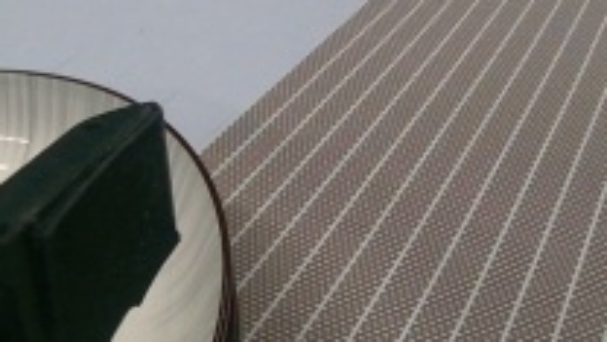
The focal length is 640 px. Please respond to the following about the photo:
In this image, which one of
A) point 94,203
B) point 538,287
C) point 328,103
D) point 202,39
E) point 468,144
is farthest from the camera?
point 202,39

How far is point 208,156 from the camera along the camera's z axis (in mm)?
243

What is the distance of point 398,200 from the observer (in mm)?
217

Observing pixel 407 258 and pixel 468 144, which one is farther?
pixel 468 144

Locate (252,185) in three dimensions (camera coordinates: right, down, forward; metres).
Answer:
(-0.017, 0.005, 0.229)

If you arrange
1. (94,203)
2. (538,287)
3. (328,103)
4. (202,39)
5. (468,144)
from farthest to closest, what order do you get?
1. (202,39)
2. (328,103)
3. (468,144)
4. (538,287)
5. (94,203)

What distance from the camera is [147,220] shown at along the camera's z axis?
0.308 ft

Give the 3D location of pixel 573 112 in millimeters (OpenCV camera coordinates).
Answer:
(108, -23, 242)

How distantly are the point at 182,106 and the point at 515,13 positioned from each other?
0.548 feet

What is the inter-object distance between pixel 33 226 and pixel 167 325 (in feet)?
0.330

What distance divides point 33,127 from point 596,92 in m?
0.210

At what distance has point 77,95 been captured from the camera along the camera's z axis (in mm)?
196

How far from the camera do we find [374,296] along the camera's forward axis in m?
0.189

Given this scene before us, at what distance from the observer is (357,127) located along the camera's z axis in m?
0.248

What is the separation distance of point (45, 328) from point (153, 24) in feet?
0.873

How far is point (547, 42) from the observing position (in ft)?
0.924

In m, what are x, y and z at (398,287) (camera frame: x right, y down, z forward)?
(0.029, 0.035, 0.190)

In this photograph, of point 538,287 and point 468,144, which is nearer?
point 538,287

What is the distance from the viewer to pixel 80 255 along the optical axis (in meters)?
0.077

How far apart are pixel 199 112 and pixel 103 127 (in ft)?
0.568

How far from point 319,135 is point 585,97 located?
0.111 metres

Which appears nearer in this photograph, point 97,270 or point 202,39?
point 97,270

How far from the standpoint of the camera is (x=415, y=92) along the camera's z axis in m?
0.261
